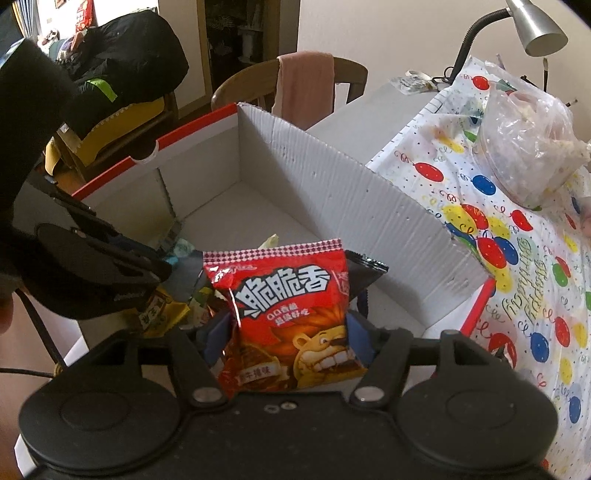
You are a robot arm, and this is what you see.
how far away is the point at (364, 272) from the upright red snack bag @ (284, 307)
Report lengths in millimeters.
Close to 81 mm.
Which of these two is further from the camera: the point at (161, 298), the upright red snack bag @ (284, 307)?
Farther: the point at (161, 298)
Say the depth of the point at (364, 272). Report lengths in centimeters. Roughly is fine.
Roughly 21 cm from the viewpoint.
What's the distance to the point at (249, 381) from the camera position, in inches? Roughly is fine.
That's 5 in.
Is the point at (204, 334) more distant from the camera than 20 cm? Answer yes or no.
no
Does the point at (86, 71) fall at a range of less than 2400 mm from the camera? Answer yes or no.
yes
